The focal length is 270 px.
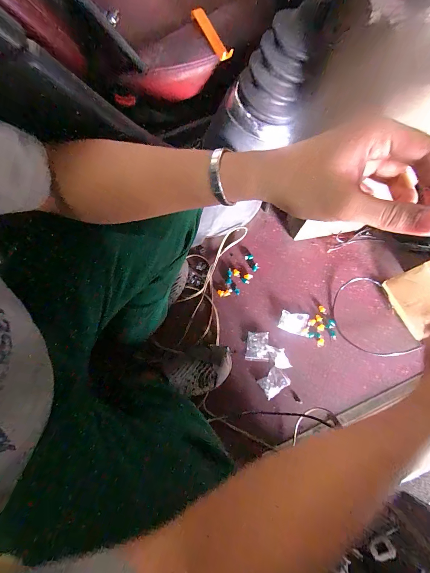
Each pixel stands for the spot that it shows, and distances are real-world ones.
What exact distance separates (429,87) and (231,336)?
0.592 meters

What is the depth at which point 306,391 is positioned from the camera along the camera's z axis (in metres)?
0.671

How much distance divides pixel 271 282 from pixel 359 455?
17.34 inches

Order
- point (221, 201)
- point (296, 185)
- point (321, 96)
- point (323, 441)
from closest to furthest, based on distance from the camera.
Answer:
point (296, 185) < point (221, 201) < point (321, 96) < point (323, 441)

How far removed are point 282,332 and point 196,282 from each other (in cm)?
27.3

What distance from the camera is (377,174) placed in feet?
0.793

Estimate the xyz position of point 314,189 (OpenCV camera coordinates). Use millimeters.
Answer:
(75, -74, 204)

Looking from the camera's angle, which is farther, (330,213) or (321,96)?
(321,96)

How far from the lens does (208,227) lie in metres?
0.700

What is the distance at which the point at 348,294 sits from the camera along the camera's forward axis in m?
0.747

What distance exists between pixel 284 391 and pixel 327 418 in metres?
0.108

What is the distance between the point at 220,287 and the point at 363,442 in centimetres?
49.2

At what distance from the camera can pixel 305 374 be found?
69.4 cm

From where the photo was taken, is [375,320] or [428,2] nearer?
[428,2]

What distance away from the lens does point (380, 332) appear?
71.6 centimetres

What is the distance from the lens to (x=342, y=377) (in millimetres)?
679

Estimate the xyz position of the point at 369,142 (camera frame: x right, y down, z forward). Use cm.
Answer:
(11.0, -10.2, 19.2)

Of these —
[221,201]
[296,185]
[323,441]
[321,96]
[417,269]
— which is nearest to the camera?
[296,185]

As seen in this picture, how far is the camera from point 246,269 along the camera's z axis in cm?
76.7

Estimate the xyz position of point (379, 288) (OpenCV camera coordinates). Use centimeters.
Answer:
(45.6, 0.6, 74.9)

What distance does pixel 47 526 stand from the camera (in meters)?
0.195

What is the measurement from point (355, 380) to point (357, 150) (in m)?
0.631

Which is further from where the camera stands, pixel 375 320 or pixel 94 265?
pixel 375 320
